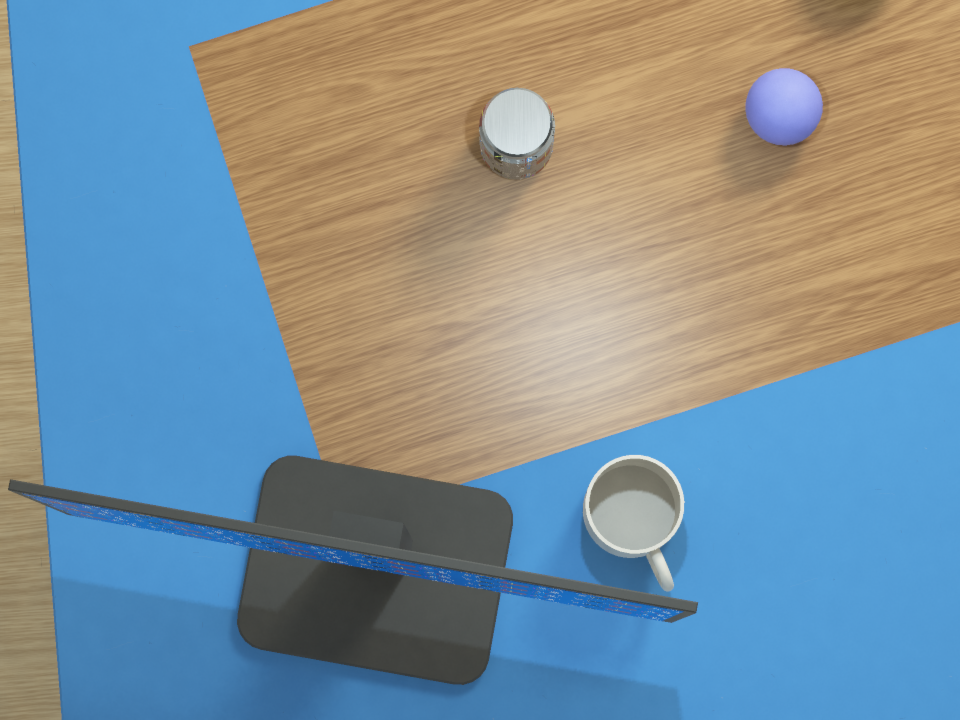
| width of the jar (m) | 0.06 |
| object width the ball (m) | 0.06 |
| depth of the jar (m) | 2.57 |
